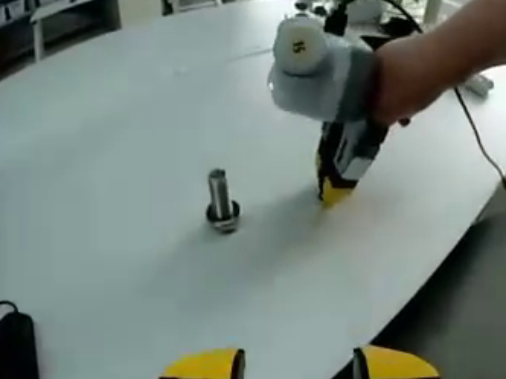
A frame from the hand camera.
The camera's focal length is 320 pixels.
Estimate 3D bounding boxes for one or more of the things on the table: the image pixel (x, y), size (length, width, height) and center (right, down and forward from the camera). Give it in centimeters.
- metal bolt: [223, 212]; [3.2, 2.1, 6.6]; [-3.2, 1.6, 31.6] cm

